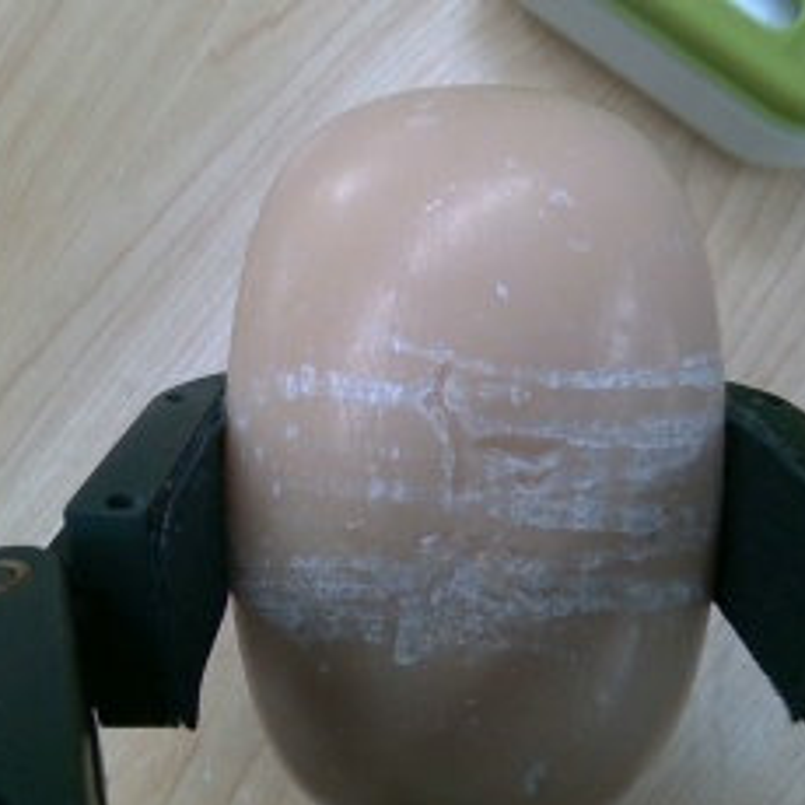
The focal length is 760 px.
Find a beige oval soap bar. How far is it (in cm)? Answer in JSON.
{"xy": [474, 397], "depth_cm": 7.2}
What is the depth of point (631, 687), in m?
0.078
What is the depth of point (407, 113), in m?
0.081
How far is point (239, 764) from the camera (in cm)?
18.2
